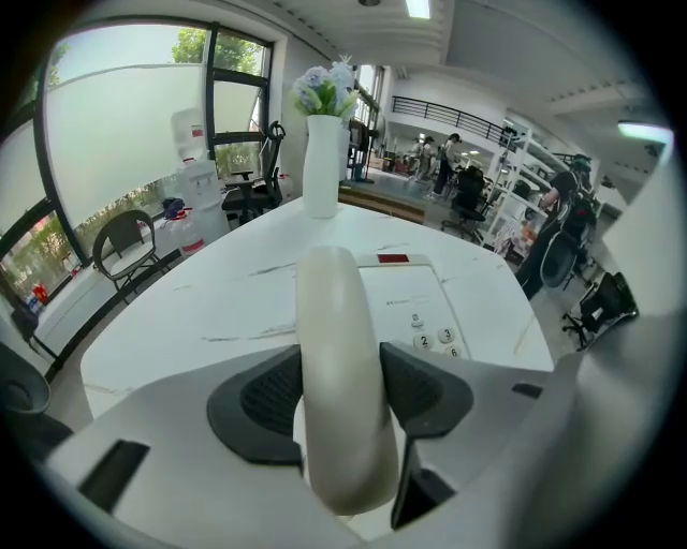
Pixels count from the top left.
Work out whether the spot at 446,343 or the handset seen at 327,322 is the more distant one.

spot at 446,343

Distance, the spot at 439,261 to the handset seen at 327,322 in m? Leave out the unit.

0.321

Depth reading at the spot at 471,154 in m? Leave out the unit.

2.718

In terms of distance from the camera, does the spot at 193,281 exceed the spot at 439,261? Return a boolean.

False

From where this photo was taken, how far away is the spot at 317,344 in m? Leave out the unit.

0.091

What's the range from the camera to the spot at 220,211 in m? Leave out the unit.

1.285

i need the depth for the spot at 200,295
Give it in m. Leave out the unit.

0.190

